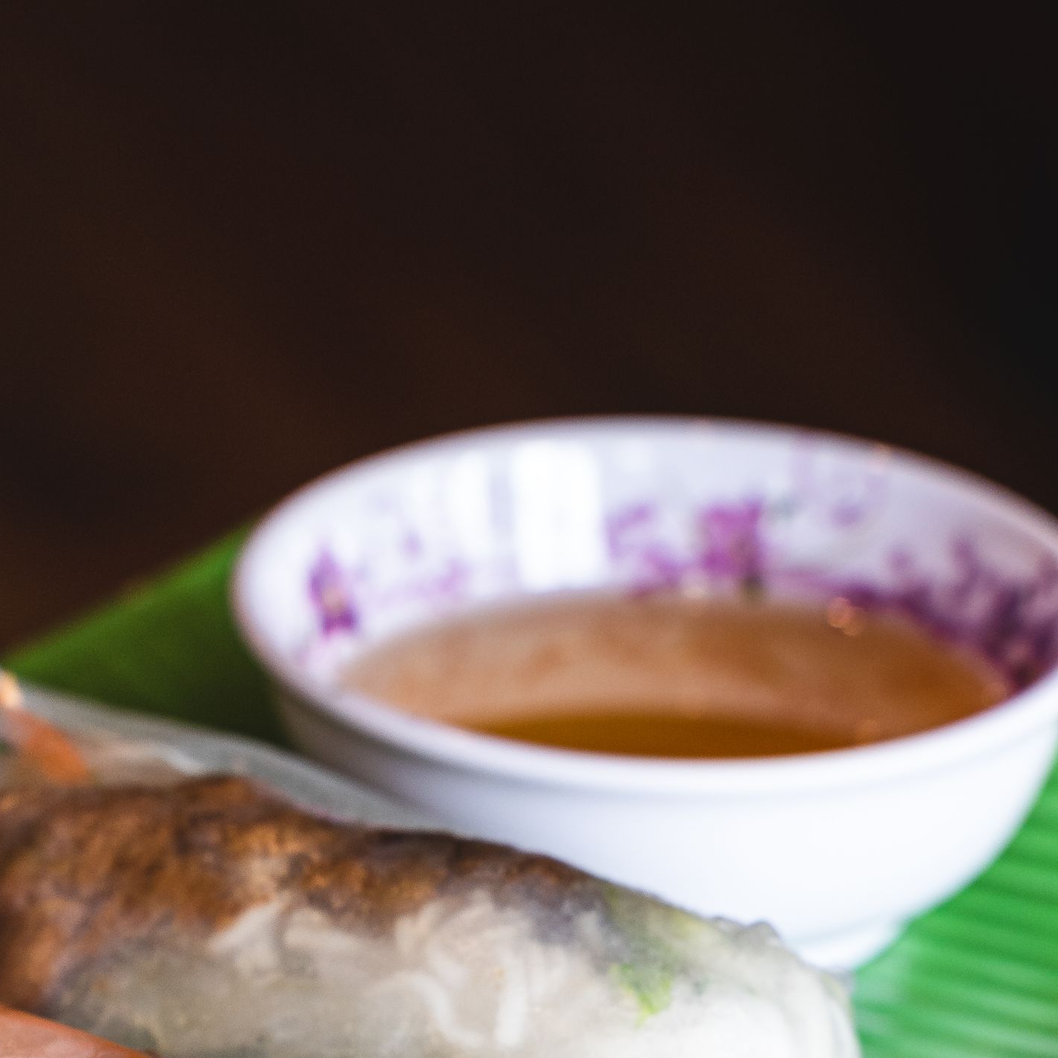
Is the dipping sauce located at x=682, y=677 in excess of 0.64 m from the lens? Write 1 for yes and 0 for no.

0

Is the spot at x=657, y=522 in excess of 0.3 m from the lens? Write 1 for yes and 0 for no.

1

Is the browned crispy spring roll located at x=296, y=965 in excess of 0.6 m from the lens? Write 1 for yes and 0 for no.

0

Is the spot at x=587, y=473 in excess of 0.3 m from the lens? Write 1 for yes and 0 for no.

1

